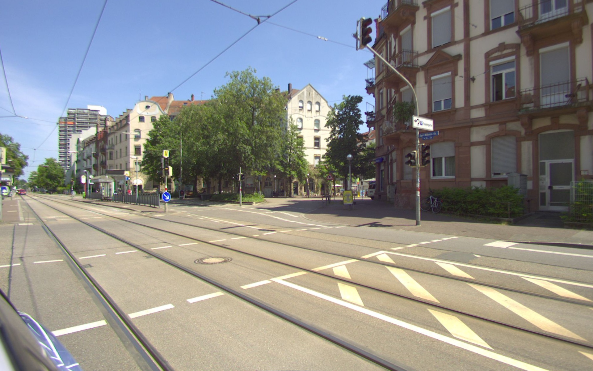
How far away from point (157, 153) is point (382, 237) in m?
43.6

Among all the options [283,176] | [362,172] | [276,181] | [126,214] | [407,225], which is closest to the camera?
[407,225]

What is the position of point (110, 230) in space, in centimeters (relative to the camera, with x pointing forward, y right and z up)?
(1151, -677, -167)

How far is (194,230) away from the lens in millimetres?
11497

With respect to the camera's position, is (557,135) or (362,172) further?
(362,172)

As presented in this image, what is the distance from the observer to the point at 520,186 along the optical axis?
42.7ft

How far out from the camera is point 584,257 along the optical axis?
6613mm

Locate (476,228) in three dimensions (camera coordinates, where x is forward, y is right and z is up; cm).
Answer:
(1103, 661, -151)

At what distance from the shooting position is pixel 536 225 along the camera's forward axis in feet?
36.3

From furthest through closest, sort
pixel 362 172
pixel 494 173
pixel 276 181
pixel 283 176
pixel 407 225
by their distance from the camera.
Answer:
pixel 276 181, pixel 283 176, pixel 362 172, pixel 494 173, pixel 407 225

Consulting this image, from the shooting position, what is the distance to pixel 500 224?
38.1 ft

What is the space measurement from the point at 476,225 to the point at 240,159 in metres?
23.4

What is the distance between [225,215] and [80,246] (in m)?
9.60

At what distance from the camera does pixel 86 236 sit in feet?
33.1

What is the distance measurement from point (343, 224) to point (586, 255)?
831 cm

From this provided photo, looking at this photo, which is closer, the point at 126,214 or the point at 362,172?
the point at 126,214

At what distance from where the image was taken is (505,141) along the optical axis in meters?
15.4

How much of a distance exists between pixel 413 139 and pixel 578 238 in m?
10.8

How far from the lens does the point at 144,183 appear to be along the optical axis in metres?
66.2

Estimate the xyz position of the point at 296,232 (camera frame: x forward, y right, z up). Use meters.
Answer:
(10.79, 0.16, -1.62)

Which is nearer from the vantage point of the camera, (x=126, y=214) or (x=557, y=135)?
(x=557, y=135)

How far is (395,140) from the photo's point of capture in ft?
65.7

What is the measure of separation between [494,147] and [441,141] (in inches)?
99.6
